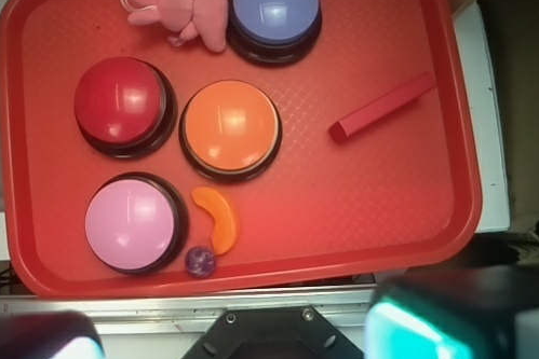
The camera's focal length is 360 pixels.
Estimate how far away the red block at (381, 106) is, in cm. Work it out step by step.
Actual size ≈ 9.9 cm
Edges: (331, 136), (432, 78)
Size in pixels = √((432 - 331)² + (136 - 78)²) = 116 px
Distance from the camera = focal length · actual size / size in pixels = 360 · 9.9 / 116 = 30.7 cm
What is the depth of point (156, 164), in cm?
31.4
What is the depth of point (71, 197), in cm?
31.2
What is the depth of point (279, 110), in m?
0.32
